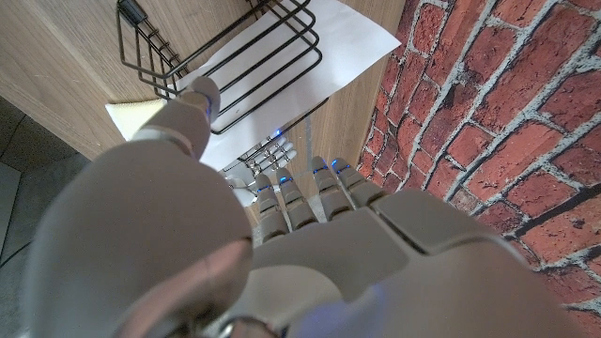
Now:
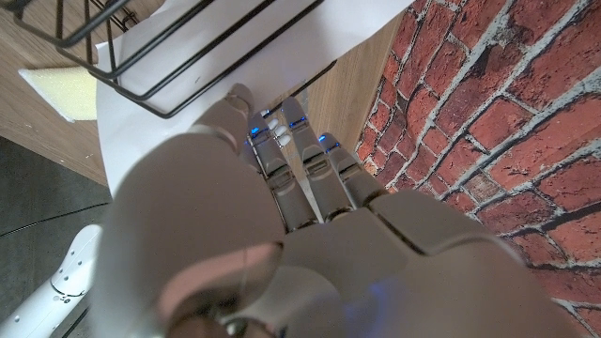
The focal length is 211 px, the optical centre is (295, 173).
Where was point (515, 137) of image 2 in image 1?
[482, 156]
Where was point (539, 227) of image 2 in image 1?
[513, 234]
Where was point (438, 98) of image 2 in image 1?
[420, 125]
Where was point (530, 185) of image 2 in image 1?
[500, 196]
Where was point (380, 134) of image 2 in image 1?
[377, 157]
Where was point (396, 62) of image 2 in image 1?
[385, 96]
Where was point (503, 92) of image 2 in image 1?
[469, 119]
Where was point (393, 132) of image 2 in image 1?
[388, 155]
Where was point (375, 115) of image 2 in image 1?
[371, 141]
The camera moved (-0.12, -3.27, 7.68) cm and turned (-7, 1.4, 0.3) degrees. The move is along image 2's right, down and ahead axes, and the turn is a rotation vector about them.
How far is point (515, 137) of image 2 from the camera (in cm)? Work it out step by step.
In image 1: (482, 156)
Lens distortion: small
Corrected for the turn = (482, 156) rotated by (7, -1.4, -0.3) degrees = (476, 129)
Shift in x = 476 - 515 = -39 px
Pixels from centre = 476 - 295 = 181 px
Depth = (focal length × move right - pixels from centre × move ahead) / shift = (211 × (-0.12) - 181 × 7.68) / (-39) = (-25.32 - 1390.08) / (-39) = -1415.4 / (-39) = 36.3 cm
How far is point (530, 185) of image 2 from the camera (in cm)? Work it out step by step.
In image 1: (500, 196)
Lens distortion: small
Corrected for the turn = (500, 196) rotated by (7, -1.4, -0.3) degrees = (489, 169)
Shift in x = 489 - 530 = -41 px
Pixels from centre = 489 - 295 = 194 px
Depth = (focal length × move right - pixels from centre × move ahead) / shift = (211 × (-0.12) - 194 × 7.68) / (-41) = (-25.32 - 1489.92) / (-41) = -1515.24 / (-41) = 37.0 cm
